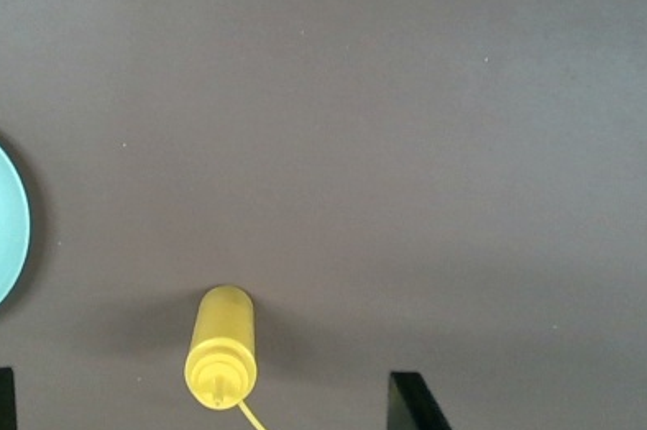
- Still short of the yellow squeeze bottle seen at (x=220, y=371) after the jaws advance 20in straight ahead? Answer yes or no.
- no
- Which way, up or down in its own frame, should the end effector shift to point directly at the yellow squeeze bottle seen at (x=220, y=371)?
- down
